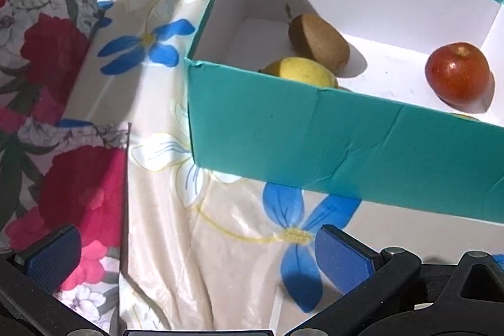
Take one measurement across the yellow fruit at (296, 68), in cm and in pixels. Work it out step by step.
Actual size ≈ 5.3 cm
Endpoints: (272, 62), (336, 79)
Size in the image = sqrt((336 - 272)^2 + (79 - 62)^2) = 66 px
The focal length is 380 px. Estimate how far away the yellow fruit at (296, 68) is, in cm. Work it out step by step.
Depth = focal length * actual size / size in the image = 380 * 5.3 / 66 = 30.5 cm
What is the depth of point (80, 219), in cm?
27.5
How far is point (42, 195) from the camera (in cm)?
29.0
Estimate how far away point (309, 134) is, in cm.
22.9
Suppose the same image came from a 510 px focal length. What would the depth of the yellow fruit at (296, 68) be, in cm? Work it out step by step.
Depth = focal length * actual size / size in the image = 510 * 5.3 / 66 = 41.0 cm
